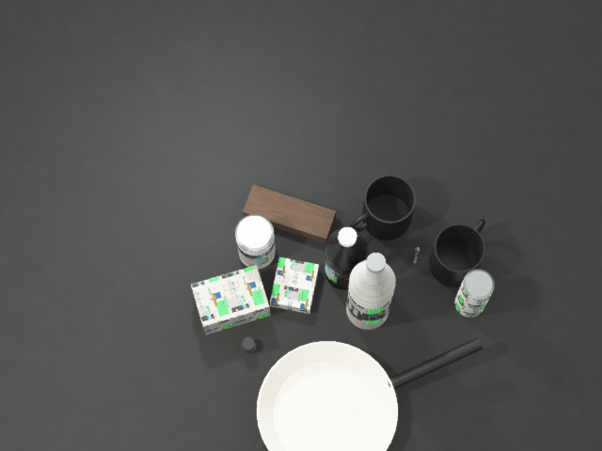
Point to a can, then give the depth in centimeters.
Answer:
(255, 241), 218.8 centimeters

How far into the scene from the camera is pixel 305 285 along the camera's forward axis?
226.1cm

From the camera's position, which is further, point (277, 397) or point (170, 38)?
point (170, 38)

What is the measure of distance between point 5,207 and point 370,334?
70.4cm

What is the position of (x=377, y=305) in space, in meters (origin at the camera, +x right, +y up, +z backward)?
(0.126, -0.132, -2.105)

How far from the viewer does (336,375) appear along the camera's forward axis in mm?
2236

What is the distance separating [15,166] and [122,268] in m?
0.284

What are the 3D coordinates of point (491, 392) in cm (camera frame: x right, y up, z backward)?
(33.2, -29.1, -222.9)

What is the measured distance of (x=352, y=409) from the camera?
221.8 cm

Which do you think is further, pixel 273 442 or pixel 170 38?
pixel 170 38

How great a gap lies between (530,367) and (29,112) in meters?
1.032

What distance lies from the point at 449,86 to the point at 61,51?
0.737 meters

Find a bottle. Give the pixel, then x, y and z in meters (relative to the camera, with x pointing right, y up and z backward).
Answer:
(371, 292), at (0.113, -0.108, -2.066)

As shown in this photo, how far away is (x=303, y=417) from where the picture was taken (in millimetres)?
2214

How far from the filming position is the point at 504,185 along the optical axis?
7.696ft

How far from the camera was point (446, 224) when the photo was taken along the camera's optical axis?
232.4cm

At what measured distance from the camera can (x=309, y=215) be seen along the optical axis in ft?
7.532

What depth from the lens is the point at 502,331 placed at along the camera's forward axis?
2.263 m
